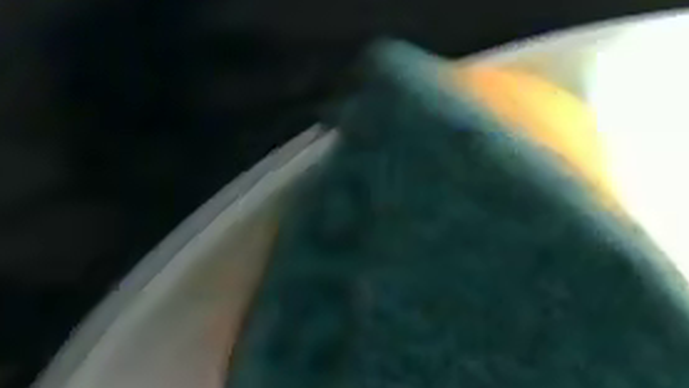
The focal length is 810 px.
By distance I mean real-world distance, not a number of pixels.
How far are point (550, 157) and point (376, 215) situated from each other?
24 mm

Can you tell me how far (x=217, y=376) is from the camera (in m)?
0.098

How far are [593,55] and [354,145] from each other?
0.033 metres

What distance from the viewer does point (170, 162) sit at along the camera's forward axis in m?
0.096

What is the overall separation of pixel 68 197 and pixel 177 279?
0.016 m

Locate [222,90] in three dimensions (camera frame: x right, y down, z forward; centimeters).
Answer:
(-1.5, -1.2, 9.6)

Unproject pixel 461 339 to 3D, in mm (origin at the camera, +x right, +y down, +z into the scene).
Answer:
(13, 17, 92)

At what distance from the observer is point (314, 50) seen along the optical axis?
0.098 metres

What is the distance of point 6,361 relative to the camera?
0.095 m

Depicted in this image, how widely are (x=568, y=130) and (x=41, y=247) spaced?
6.8 centimetres

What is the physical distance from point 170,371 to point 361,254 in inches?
1.09

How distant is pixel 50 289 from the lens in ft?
0.310

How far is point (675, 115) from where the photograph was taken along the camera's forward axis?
4.32 inches

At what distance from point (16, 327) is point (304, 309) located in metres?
0.035

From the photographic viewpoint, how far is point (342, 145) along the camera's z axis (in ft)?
0.323

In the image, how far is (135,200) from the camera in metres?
0.096

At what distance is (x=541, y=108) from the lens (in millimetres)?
106

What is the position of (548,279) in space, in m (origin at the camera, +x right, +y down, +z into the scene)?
(0.024, 0.010, 0.097)
